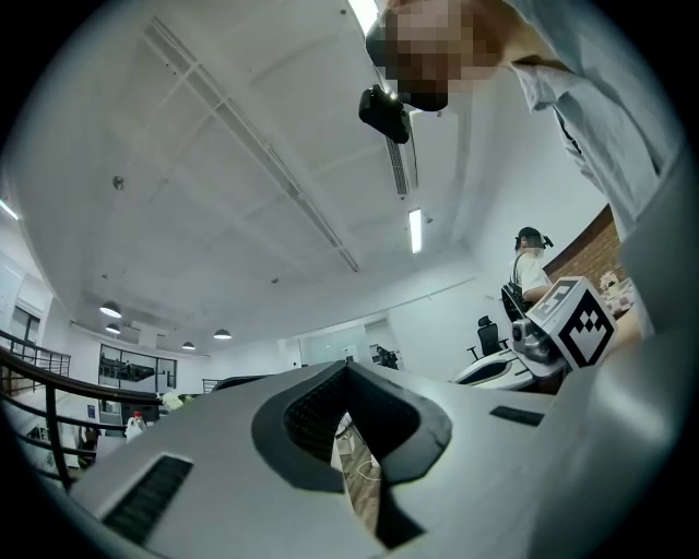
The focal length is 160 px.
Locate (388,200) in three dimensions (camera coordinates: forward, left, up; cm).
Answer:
(271.5, -70.3, 141.0)

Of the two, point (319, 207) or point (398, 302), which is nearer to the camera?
point (319, 207)

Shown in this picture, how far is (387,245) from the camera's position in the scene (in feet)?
12.61

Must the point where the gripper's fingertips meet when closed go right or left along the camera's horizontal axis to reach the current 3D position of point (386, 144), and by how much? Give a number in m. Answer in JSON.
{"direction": "right", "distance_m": 0.370}

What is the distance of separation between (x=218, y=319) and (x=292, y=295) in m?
3.05

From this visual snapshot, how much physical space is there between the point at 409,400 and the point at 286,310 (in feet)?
16.11

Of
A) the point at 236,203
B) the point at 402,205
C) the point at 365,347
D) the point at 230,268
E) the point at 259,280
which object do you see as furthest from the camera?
the point at 365,347

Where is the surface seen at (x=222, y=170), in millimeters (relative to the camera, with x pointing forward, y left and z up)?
(1725, 1780, 1536)

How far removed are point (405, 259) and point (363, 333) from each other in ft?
8.45

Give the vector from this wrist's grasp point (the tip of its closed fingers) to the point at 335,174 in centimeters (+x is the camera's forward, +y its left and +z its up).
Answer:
(204.3, 19.4, 159.1)

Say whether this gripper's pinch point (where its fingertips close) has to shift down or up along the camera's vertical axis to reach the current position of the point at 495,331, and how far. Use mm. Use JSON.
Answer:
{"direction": "down", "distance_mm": 955}

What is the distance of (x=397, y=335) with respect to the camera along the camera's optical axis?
12.059ft

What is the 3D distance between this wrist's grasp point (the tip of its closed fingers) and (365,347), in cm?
514.5

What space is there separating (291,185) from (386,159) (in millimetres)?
1420

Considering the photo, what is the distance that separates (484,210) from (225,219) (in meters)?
4.79

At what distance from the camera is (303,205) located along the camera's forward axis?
2.41 metres

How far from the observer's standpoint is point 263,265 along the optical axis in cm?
365.9

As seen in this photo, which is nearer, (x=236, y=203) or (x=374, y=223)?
(x=236, y=203)

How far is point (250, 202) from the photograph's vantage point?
2304 millimetres

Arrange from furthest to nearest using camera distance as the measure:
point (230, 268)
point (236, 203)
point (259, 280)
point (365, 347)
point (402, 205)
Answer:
1. point (365, 347)
2. point (259, 280)
3. point (230, 268)
4. point (402, 205)
5. point (236, 203)

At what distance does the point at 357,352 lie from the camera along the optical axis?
479.4 centimetres

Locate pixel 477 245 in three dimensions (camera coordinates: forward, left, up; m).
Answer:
(3.177, -2.968, 0.793)

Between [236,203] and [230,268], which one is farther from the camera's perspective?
[230,268]

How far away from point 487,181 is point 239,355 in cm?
776.0

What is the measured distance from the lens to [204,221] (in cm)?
229.2

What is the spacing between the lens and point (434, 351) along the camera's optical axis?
10.818ft

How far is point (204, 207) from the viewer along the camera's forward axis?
209.4 cm
